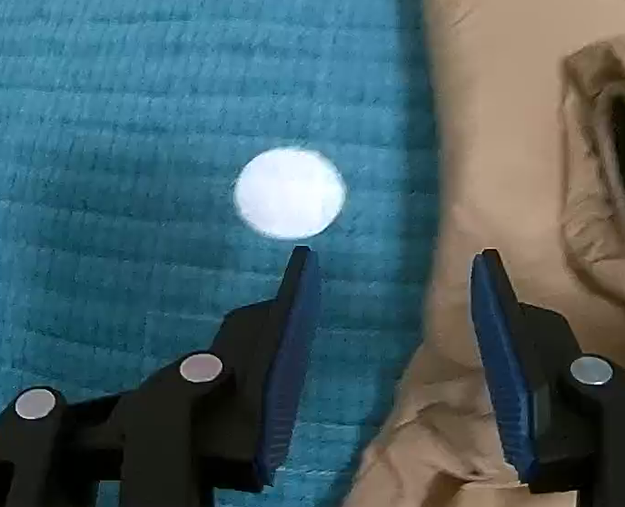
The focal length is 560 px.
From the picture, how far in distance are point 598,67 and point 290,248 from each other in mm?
134

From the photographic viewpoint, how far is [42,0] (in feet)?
0.82

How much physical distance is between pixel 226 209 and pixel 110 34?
0.357ft

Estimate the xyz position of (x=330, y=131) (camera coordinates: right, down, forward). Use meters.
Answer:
(0.007, -0.050, 0.225)

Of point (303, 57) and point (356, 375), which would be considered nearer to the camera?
point (356, 375)

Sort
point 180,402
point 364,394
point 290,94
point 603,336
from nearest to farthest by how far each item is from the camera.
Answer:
point 180,402, point 603,336, point 364,394, point 290,94

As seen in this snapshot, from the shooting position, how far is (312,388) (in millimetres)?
207

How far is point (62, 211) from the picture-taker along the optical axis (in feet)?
0.75

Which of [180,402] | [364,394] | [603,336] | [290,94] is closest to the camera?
[180,402]

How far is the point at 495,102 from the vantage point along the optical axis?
190mm

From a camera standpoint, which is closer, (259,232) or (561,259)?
(561,259)

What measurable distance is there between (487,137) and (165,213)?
5.13 inches

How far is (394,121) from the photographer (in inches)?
8.78

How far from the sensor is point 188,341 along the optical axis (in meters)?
0.21

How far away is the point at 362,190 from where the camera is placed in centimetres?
21.9

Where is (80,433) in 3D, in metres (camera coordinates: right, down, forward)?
(-0.036, 0.029, 0.078)

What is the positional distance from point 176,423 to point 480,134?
0.501 ft

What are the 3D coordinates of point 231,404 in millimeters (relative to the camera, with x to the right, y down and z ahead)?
(-12, 23, 81)

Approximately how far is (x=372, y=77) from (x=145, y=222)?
114 mm

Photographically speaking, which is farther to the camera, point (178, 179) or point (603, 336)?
point (178, 179)

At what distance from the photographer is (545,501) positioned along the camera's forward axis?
155 millimetres

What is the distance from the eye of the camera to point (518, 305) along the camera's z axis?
0.313ft

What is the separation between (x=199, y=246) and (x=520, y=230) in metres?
0.12
